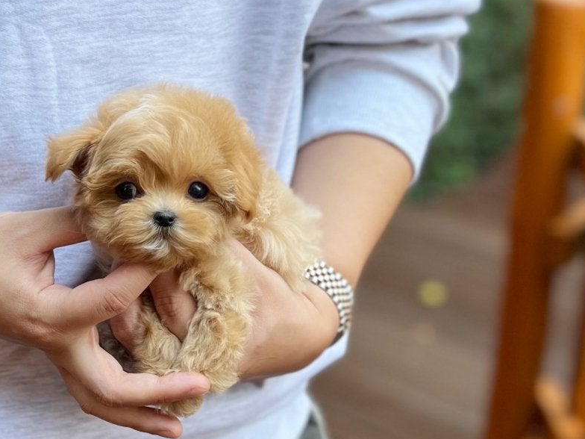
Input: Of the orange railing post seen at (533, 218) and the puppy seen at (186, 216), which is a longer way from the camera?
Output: The farther one is the orange railing post.
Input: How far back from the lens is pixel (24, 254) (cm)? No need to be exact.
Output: Around 103 cm.
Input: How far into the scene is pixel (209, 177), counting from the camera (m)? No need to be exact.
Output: Roughly 1.01 m from the viewpoint.
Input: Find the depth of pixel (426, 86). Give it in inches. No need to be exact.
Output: Roughly 49 in from the viewpoint.
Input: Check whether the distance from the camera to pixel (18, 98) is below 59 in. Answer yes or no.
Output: Yes.
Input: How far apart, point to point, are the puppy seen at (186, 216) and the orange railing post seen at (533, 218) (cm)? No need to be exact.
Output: roughly 184 cm
